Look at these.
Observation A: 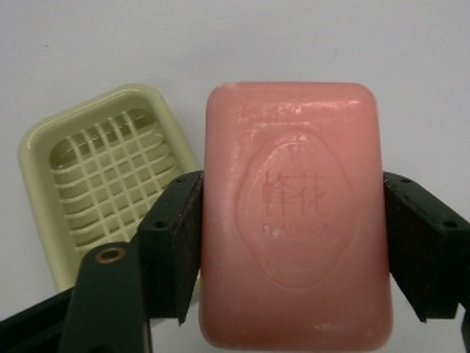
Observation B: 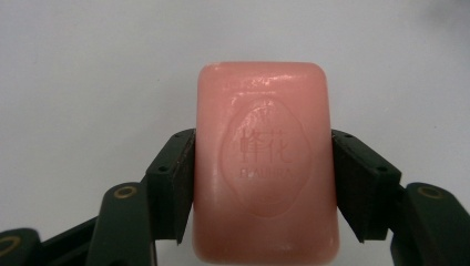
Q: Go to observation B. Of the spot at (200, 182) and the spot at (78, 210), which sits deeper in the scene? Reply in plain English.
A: Given the spot at (200, 182) and the spot at (78, 210), the farther one from the lens is the spot at (78, 210).
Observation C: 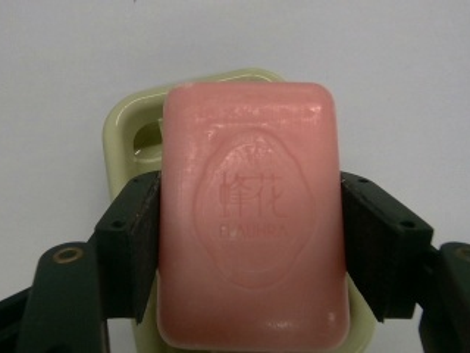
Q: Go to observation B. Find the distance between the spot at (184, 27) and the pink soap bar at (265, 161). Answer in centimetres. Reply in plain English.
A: Taking depth into account, the spot at (184, 27) and the pink soap bar at (265, 161) are 11.8 cm apart.
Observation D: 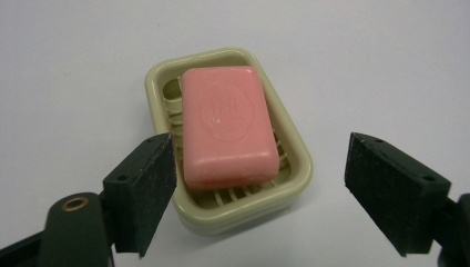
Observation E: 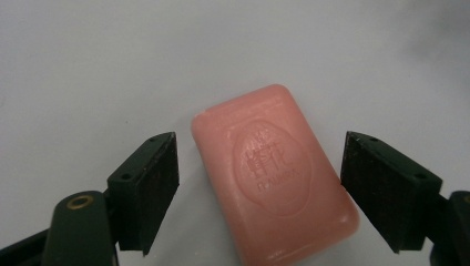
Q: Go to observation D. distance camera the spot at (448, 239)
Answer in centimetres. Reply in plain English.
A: By my estimate, the spot at (448, 239) is 6.3 cm from the camera.
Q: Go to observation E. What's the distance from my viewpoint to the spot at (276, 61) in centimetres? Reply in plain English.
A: Along the camera's viewing axis, the spot at (276, 61) is 15.4 cm out.
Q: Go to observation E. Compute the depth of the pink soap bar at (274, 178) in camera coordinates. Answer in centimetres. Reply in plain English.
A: The estimated depth of the pink soap bar at (274, 178) from the camera is 10.1 cm.
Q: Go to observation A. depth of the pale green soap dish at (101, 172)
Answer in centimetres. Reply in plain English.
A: Seen from the camera, the pale green soap dish at (101, 172) lies at a depth of 18.9 cm.
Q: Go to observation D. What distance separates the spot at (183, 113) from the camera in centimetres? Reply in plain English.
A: The depth at the spot at (183, 113) is 14.3 cm.
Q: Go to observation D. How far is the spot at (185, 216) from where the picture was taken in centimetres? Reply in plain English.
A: The camera's distance to the spot at (185, 216) comes out to 12.5 cm.
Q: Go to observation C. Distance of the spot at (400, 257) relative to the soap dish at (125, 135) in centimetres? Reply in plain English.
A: The spot at (400, 257) lies at a distance from the soap dish at (125, 135) of about 10.9 cm.
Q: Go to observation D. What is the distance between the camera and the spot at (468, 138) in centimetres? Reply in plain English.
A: The depth at the spot at (468, 138) is 19.4 cm.
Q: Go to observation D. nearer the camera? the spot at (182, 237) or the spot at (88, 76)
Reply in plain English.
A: Of the spot at (88, 76) and the spot at (182, 237), the one nearer the lens is the spot at (182, 237).
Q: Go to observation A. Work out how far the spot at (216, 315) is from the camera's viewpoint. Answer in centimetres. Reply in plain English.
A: The spot at (216, 315) is at a depth of 8.2 cm.
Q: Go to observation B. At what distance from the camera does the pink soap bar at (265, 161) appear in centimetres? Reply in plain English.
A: Along the camera's viewing axis, the pink soap bar at (265, 161) is 8.3 cm out.
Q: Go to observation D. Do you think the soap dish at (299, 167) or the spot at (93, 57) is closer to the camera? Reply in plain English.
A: Comparing how far the soap dish at (299, 167) and the spot at (93, 57) are from the camera, the nearer is the soap dish at (299, 167).
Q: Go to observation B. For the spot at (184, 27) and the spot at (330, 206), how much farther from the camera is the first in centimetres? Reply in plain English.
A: Seen from the camera, the spot at (184, 27) lies further off than the spot at (330, 206) by about 7.5 cm.
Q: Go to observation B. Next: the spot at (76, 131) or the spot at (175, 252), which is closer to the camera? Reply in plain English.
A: In the comparison between the spot at (76, 131) and the spot at (175, 252), the closer to the camera is the spot at (175, 252).
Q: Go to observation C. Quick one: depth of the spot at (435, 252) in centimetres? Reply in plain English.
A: Measured from the camera, the spot at (435, 252) is 7.2 cm away.
